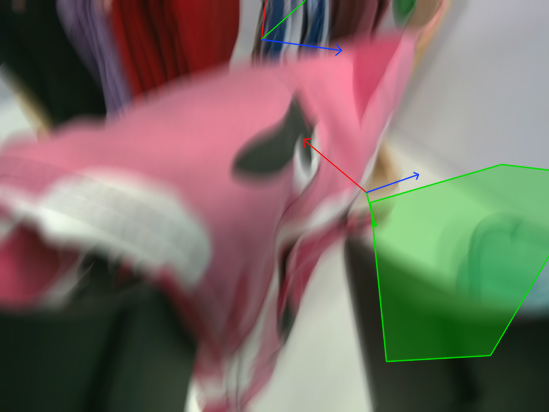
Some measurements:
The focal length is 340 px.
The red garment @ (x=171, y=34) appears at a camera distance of 29.6 centimetres.
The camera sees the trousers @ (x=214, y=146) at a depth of 11.9 centimetres.
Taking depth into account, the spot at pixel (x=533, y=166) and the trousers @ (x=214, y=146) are 62.7 centimetres apart.
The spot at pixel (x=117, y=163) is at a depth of 9.8 centimetres.
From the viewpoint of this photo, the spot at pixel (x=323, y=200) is 17.7 centimetres away.
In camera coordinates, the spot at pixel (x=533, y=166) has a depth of 55.4 centimetres.
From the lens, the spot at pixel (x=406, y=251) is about 56.7 centimetres away.
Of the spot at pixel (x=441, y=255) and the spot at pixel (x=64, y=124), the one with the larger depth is the spot at pixel (x=441, y=255).
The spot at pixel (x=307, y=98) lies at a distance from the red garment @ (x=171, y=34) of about 19.7 centimetres.
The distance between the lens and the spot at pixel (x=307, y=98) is 16.6 centimetres.
